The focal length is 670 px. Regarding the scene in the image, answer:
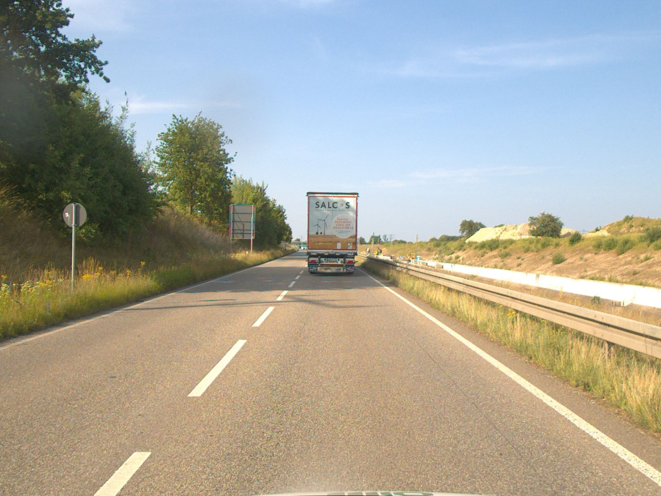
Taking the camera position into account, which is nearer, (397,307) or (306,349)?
(306,349)

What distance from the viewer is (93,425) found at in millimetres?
5792

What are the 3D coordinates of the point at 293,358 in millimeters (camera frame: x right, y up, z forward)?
(-513, -1455, 9278)

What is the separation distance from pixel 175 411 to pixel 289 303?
37.6ft

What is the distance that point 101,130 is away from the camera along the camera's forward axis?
3410cm

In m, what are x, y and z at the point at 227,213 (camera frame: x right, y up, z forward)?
(-11.49, 3.63, 74.41)

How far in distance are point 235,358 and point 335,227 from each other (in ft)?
78.2

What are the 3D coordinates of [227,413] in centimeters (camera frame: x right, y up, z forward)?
(-98, -148, 632)

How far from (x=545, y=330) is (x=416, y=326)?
370 cm

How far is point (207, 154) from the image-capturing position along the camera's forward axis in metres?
68.4

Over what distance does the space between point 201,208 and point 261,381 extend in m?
68.1

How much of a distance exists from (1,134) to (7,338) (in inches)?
607

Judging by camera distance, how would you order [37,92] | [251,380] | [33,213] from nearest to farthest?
[251,380]
[37,92]
[33,213]

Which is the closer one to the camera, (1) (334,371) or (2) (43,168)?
(1) (334,371)

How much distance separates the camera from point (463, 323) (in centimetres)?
1349

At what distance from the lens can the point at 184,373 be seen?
8098 millimetres

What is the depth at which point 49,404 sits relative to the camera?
21.8 feet

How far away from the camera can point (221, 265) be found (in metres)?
35.8

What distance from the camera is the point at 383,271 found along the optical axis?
33.6m

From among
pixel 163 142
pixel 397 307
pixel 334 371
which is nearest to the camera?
pixel 334 371

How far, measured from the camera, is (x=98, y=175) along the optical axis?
3001 centimetres

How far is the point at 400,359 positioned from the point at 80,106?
25738mm

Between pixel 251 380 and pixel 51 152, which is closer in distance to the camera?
pixel 251 380
